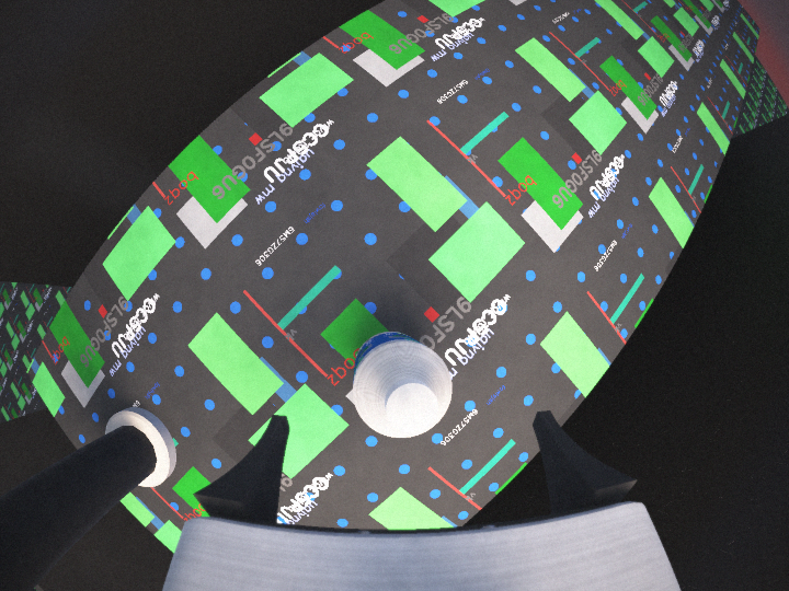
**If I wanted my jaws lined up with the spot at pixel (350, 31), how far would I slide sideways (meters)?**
Left by 0.056 m

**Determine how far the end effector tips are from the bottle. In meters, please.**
0.060 m

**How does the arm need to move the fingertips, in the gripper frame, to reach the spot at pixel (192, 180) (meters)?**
Left by 0.217 m / up by 0.065 m / forward by 0.247 m

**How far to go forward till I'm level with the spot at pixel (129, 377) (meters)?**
0.137 m

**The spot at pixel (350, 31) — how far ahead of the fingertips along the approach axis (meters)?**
0.355 m

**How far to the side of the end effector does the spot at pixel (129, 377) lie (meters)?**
Left by 0.293 m

